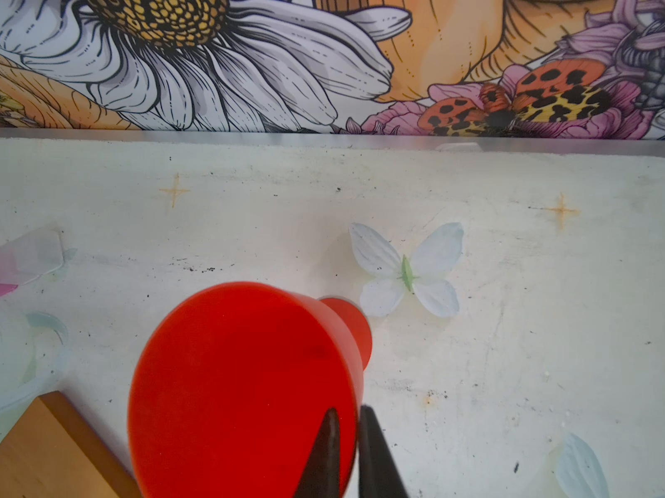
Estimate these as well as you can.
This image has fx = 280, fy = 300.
how far the fabric butterfly at (554, 94) from gripper fingers
(A) 168 mm (B) 272 mm
B
